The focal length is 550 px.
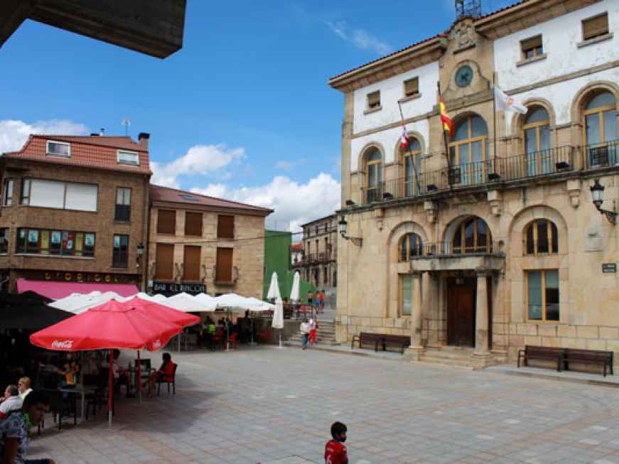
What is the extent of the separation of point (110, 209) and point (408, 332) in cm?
1933

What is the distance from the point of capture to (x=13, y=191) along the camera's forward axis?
3049 centimetres

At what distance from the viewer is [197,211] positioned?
1404 inches

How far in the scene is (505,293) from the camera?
64.3 ft

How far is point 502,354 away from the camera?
19.1 metres

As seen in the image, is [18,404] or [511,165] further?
[511,165]

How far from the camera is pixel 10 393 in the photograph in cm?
839

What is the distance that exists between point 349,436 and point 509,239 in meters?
12.6

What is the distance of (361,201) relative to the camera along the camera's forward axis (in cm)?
2541

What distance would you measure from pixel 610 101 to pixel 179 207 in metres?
24.9

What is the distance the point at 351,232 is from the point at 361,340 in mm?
4984

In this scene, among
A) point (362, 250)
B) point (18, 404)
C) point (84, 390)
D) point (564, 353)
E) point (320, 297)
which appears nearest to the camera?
point (18, 404)

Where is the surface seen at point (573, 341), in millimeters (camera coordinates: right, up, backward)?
(8405, -3480, -17698)

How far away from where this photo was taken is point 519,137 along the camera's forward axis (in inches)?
795

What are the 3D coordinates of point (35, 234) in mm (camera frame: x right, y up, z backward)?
(-15215, -119, -30581)

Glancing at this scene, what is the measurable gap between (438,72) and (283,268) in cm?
2287

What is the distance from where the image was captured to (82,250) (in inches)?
1246

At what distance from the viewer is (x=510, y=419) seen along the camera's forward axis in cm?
1085

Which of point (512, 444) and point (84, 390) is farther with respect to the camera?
point (84, 390)

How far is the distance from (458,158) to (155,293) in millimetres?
19737

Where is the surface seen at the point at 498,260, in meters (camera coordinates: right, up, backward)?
(6.63, -1.00, -19.50)

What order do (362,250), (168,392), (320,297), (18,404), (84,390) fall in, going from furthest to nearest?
(320,297), (362,250), (168,392), (84,390), (18,404)

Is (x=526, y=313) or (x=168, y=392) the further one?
(x=526, y=313)
